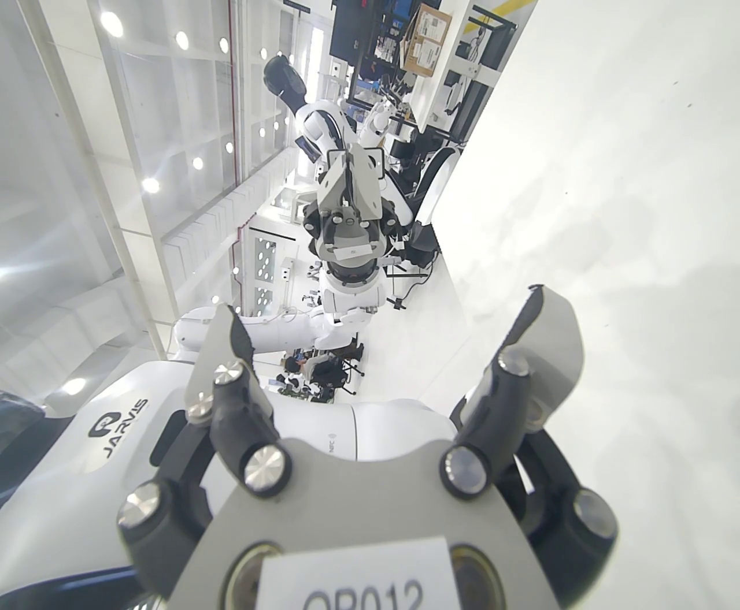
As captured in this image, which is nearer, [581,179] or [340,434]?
[581,179]

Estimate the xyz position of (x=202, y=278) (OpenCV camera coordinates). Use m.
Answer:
(-3.141, -0.217, 4.749)

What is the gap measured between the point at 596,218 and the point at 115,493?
22.75 inches

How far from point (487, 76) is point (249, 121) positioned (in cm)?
527.0

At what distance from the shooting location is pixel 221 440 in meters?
0.066

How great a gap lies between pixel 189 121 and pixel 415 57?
4.377 m

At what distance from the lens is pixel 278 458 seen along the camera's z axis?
57mm

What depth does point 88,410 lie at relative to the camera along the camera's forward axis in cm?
35.7

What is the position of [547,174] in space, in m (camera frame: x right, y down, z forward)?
(0.195, -0.130, 0.294)

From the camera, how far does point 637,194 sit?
7.82 inches

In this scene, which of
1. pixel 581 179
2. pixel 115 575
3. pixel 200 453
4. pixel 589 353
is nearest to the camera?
pixel 200 453

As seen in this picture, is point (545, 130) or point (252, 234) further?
point (252, 234)

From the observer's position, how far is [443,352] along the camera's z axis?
1971mm

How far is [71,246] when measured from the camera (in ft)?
10.289

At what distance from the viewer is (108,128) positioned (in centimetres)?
274.5

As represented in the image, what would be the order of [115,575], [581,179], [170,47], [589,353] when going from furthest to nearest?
[170,47], [115,575], [581,179], [589,353]

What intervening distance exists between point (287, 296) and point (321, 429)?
5.477 m

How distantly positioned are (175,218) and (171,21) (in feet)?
8.396

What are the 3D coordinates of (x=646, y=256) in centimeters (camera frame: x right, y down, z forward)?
(19.0, -2.4, 18.3)

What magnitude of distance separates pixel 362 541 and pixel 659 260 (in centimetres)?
24.0

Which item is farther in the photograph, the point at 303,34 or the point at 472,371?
the point at 303,34

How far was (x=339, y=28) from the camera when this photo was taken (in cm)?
270.9

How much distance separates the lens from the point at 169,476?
0.067 meters
